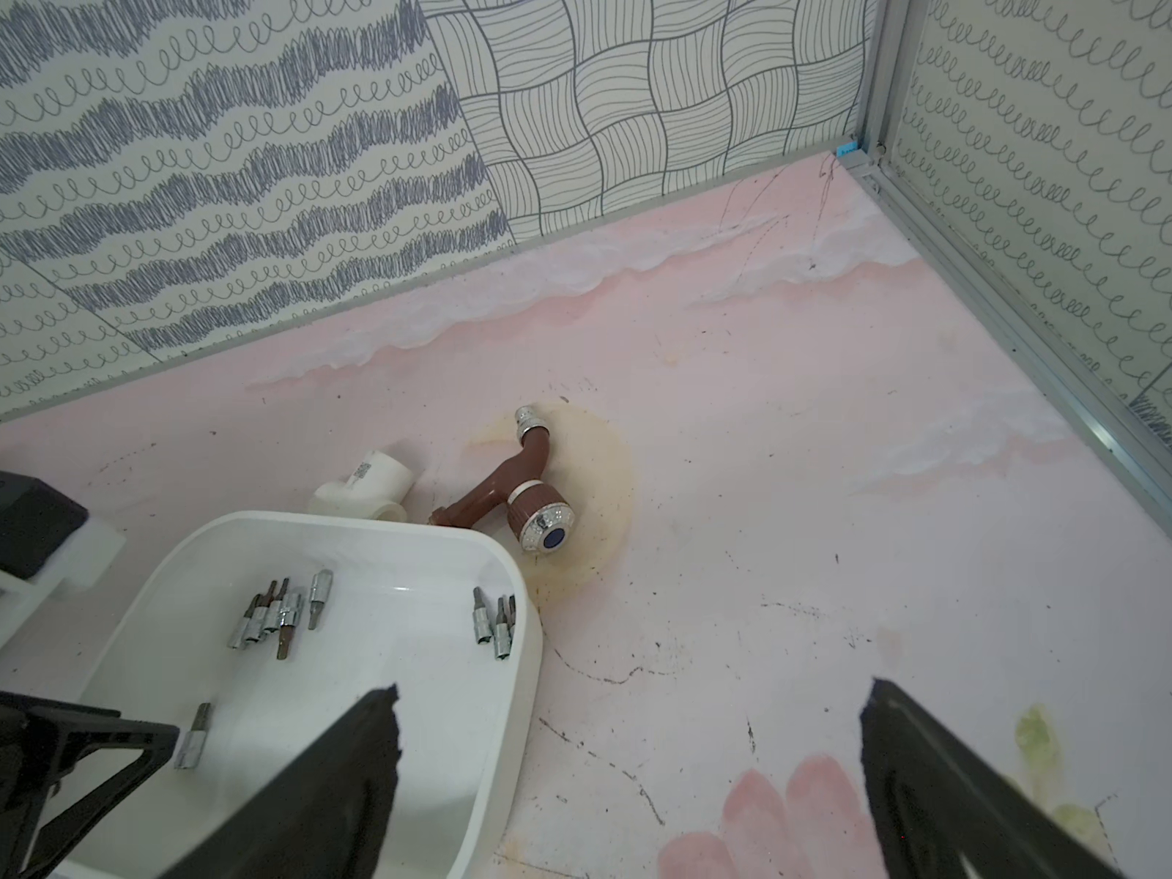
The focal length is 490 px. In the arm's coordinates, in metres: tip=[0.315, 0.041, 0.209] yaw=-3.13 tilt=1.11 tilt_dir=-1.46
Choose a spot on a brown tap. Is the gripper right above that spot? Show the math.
Brown tap: pixel (540, 514)
Going straight down, the gripper lands at: (697, 777)
Error right in the image ≈ -0.083 m
Error up in the image ≈ 0.122 m
Image right, in the arm's axes = (cos(yaw), sin(yaw)) = (cos(-3.13), sin(-3.13)) = (-1.000, -0.012)
Image up, in the arm's axes = (-sin(yaw), cos(yaw)) = (0.012, -1.000)
Move = error right × image right + error up × image up = -0.083 × (-1.000, -0.012) + 0.122 × (0.012, -1.000) = (0.084, -0.121) m
Goal = tip + move = (0.315, 0.041) + (0.084, -0.121) = (0.399, -0.080) m
Length of the move = √(0.084² + (-0.121)²) = 0.147 m
Lined up (within 0.02 m)? 0.147 ≥ 0.02, so no
